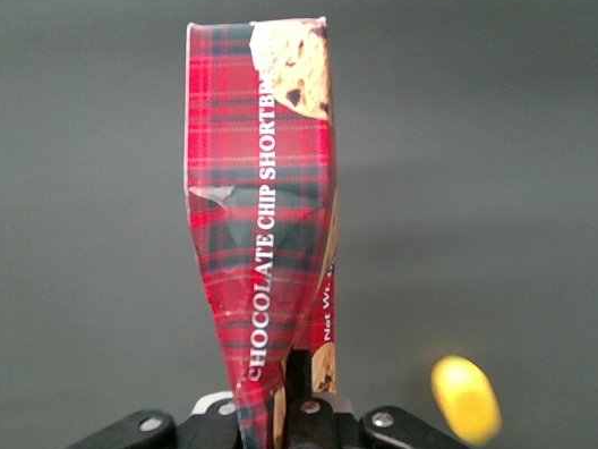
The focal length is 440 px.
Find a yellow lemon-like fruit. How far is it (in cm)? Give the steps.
Position in the image: (466, 400)
Edges: (441, 412), (492, 387)
Size in pixels = sqrt((492 - 441)^2 + (412 - 387)^2) = 57 px
Physical size: about 5.5 cm
Depth = focal length * physical size / size in pixels = 440 * 5.5 / 57 = 42.5 cm
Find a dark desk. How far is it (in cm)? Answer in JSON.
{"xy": [531, 118], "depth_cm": 41.1}
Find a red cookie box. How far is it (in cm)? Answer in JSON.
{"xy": [265, 233], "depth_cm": 10.3}
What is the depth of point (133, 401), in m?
0.443
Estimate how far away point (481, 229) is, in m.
0.424
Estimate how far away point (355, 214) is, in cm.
42.2
